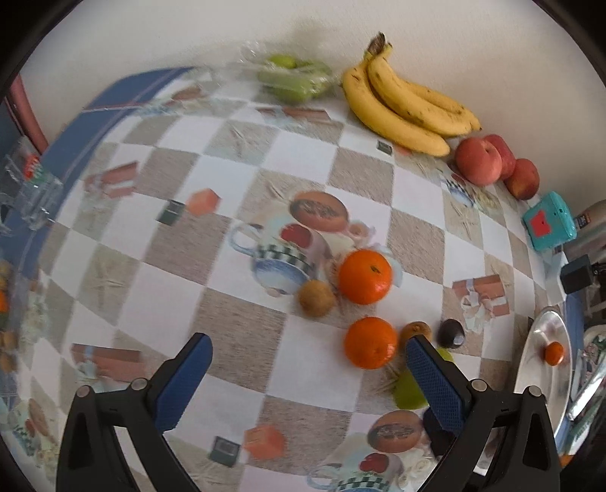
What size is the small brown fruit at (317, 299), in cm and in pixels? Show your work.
Physical size ~ 2.6 cm
Opposite edges: (308, 280), (324, 315)
Size in pixels = sqrt((324 - 308)**2 + (315 - 280)**2) = 38 px
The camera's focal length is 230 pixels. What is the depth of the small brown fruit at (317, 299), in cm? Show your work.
Distance = focal length * physical size / size in pixels = 230 * 2.6 / 38 = 15.7 cm
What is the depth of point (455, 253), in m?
0.207
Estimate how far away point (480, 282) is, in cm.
20.1
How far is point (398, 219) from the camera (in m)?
0.208
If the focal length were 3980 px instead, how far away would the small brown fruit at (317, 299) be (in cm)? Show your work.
Distance = focal length * physical size / size in pixels = 3980 * 2.6 / 38 = 272.3 cm
